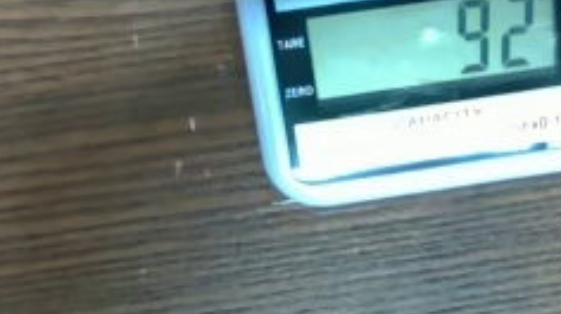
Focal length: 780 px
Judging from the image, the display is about 52 millimeters long.
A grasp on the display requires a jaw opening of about 18 millimeters.
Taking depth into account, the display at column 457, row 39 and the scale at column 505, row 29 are 10 millimeters apart.
